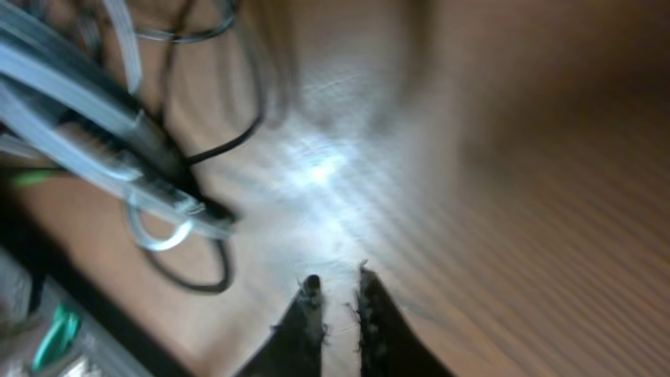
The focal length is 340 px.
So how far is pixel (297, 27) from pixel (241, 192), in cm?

9.2 cm.

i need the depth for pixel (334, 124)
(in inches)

6.1 in.

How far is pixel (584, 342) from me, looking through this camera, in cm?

14.7 cm.

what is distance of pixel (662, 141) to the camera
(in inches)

4.5 in.

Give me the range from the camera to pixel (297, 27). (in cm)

14.7 cm.

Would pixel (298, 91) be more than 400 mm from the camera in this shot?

No.

